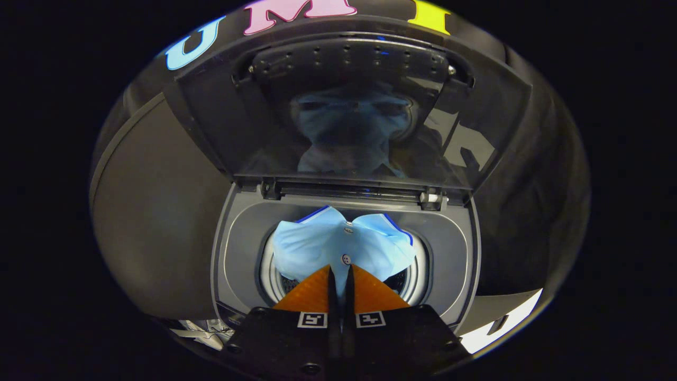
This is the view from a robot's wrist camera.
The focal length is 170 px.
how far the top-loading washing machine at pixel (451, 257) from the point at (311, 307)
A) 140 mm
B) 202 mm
B
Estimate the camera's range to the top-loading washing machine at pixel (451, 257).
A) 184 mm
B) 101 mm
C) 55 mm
A
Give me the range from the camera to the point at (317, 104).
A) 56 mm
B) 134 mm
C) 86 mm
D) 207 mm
B
